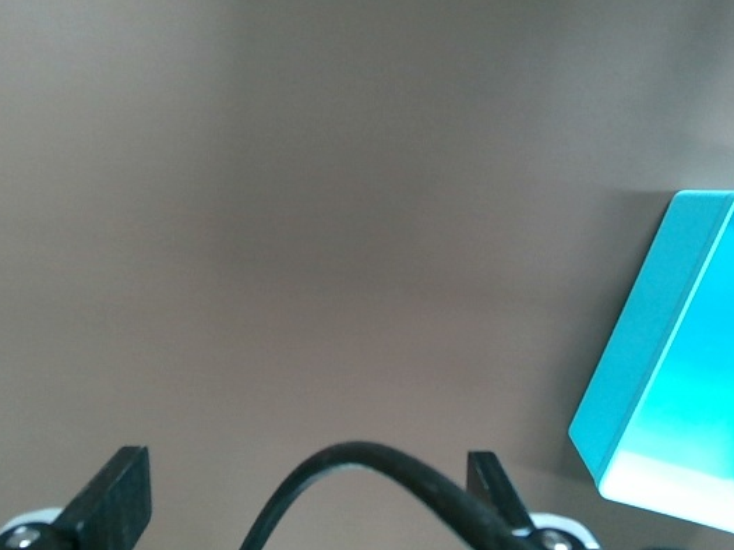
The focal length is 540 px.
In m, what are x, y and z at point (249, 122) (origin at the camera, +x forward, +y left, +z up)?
(0.494, 0.109, 0.142)

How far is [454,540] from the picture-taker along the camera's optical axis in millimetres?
624

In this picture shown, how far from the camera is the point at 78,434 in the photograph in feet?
1.86

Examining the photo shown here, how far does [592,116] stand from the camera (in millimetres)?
507

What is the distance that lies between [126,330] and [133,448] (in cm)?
43.9

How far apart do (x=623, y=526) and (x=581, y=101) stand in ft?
1.57

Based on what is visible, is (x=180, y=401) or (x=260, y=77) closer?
(x=260, y=77)

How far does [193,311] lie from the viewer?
1.769 feet

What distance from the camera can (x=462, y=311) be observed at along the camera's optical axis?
1.816ft

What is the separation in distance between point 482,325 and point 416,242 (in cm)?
11.2

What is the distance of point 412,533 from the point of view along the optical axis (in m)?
0.62

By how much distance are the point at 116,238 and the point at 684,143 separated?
554 millimetres

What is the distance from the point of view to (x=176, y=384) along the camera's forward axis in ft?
1.83

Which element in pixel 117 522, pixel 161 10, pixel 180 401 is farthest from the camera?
pixel 180 401

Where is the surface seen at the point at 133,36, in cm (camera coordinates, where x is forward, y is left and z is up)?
(47.2, 21.0, 21.4)

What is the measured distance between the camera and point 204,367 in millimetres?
555

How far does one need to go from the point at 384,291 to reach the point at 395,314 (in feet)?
0.09

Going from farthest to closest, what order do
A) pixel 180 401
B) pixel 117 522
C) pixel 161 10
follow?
pixel 180 401 → pixel 161 10 → pixel 117 522

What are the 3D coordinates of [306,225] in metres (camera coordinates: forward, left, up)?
(0.522, 0.059, 0.048)

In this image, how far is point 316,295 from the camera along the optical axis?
541 millimetres

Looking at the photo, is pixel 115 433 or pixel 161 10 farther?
pixel 115 433

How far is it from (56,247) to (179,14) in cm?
25.2

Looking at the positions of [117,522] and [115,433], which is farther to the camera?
[115,433]
